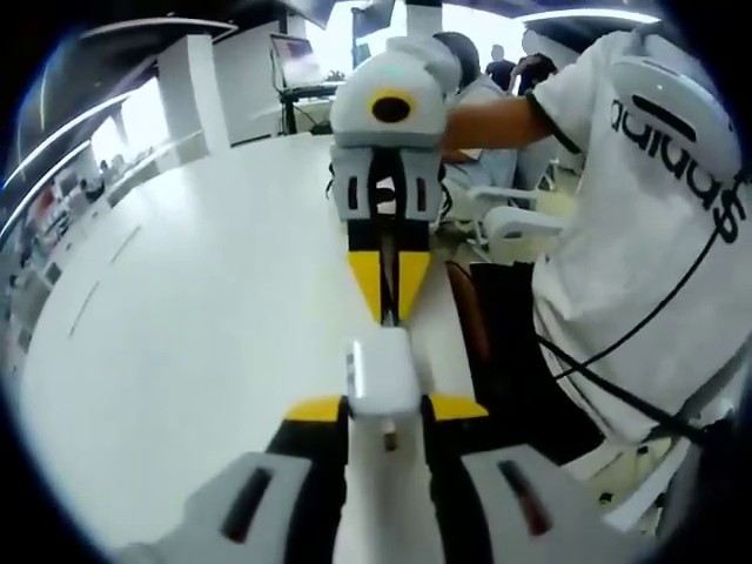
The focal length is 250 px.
<question>Give the 3D distance separating the white desk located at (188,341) and the chair located at (517,217).</question>
<answer>53.8 cm.</answer>
<question>What's the depth to the white desk?</question>
<answer>16.2 cm.</answer>
<question>Can you tell me which is farther away, the chair or the white square charger adapter?</question>
<answer>The chair.</answer>
<question>the white square charger adapter how wide</question>
<answer>3.4 cm.</answer>
